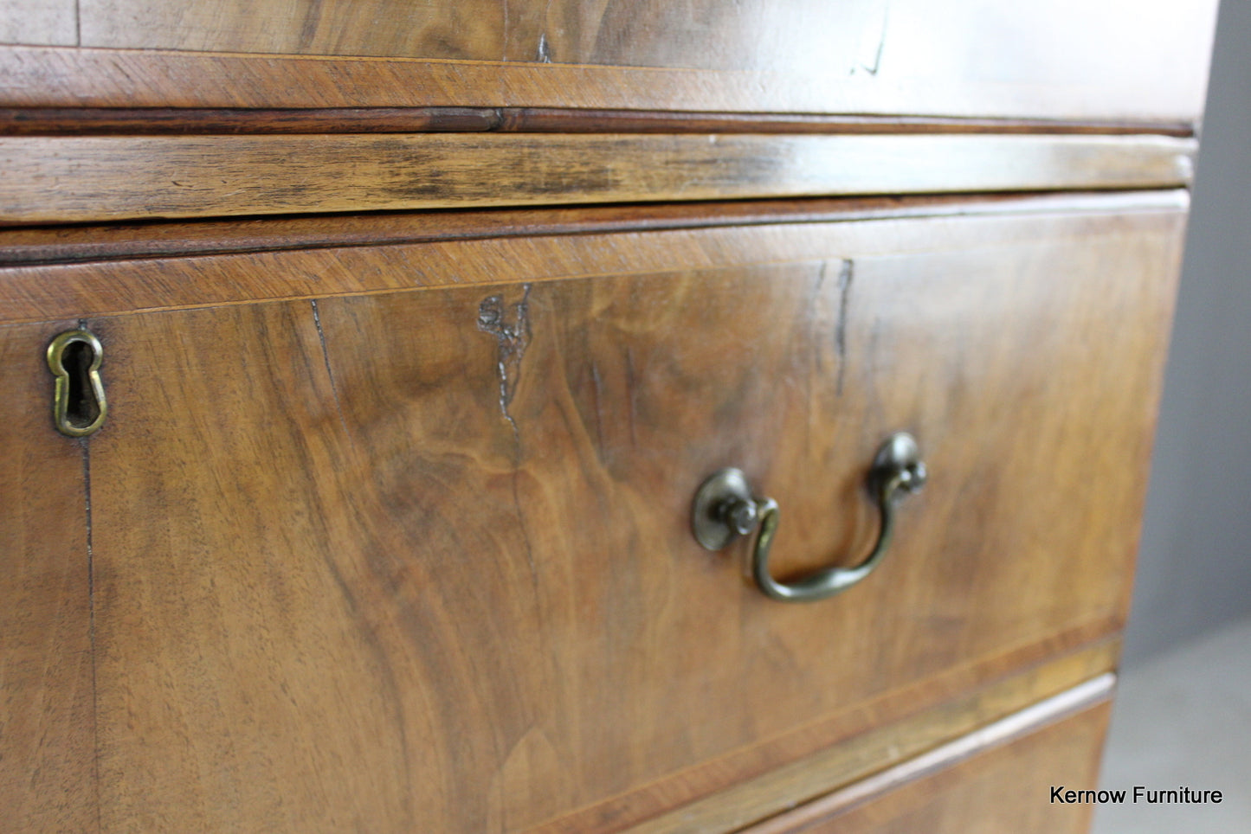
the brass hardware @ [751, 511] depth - 47.5 centimetres
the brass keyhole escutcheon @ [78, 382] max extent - 2.8 centimetres
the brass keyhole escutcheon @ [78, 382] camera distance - 37.7 centimetres
